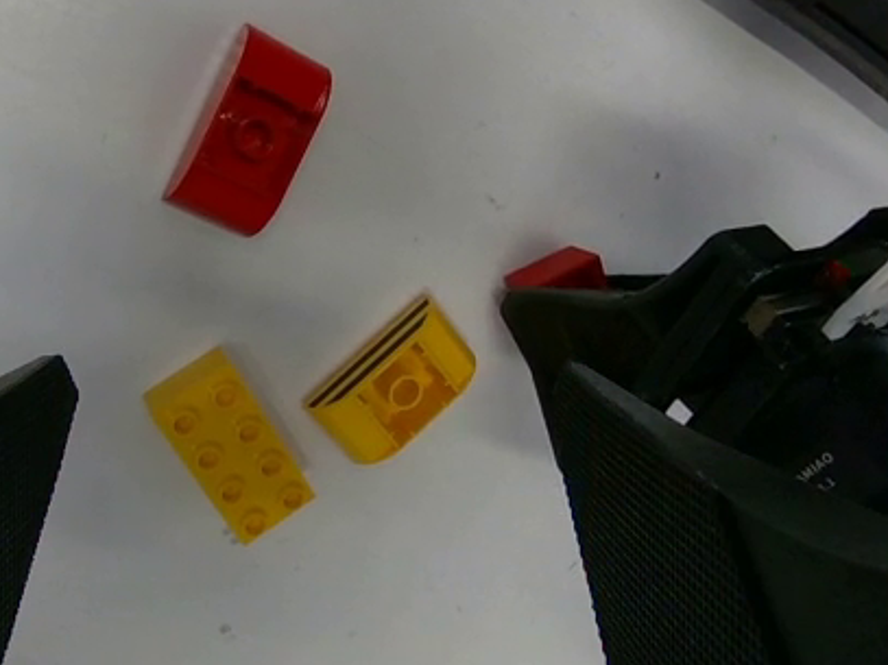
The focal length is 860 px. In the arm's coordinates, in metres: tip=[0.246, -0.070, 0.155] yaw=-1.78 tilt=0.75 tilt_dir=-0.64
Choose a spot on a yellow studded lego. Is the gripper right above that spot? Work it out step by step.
Yellow studded lego: pixel (206, 410)
Where the gripper would land: (164, 237)
Offset right in the picture ≈ 0.010 m
Offset up in the picture ≈ -0.056 m
Picture right, in the arm's axes = (cos(yaw), sin(yaw)) = (cos(-1.78), sin(-1.78)) = (-0.208, -0.978)
Picture up, in the arm's axes = (-sin(yaw), cos(yaw)) = (0.978, -0.208)
Move = offset right × picture right + offset up × picture up = 0.010 × (-0.208, -0.978) + (-0.056) × (0.978, -0.208) = (-0.057, 0.002) m
Target = tip + move = (0.246, -0.070) + (-0.057, 0.002) = (0.189, -0.068) m
Distance to move = √((-0.057)² + 0.002²) = 0.057 m
Lined up (within 0.02 m)? 0.057 ≥ 0.02, so no
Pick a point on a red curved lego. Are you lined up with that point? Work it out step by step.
Red curved lego: pixel (254, 131)
Where the gripper would land: (164, 237)
Offset right in the picture ≈ 0.025 m
Offset up in the picture ≈ 0.036 m
Picture right, in the arm's axes = (cos(yaw), sin(yaw)) = (cos(-1.78), sin(-1.78)) = (-0.208, -0.978)
Picture up, in the arm's axes = (-sin(yaw), cos(yaw)) = (0.978, -0.208)
Move = offset right × picture right + offset up × picture up = 0.025 × (-0.208, -0.978) + 0.036 × (0.978, -0.208) = (0.030, -0.032) m
Target = tip + move = (0.246, -0.070) + (0.030, -0.032) = (0.276, -0.102) m
Distance to move = √(0.030² + (-0.032)²) = 0.044 m
Lined up (within 0.02 m)? 0.044 ≥ 0.02, so no
